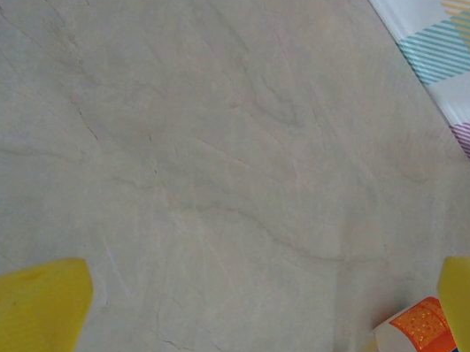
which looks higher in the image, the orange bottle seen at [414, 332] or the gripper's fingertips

the gripper's fingertips

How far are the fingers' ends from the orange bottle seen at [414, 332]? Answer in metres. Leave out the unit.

0.347

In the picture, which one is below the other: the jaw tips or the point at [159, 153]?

the jaw tips

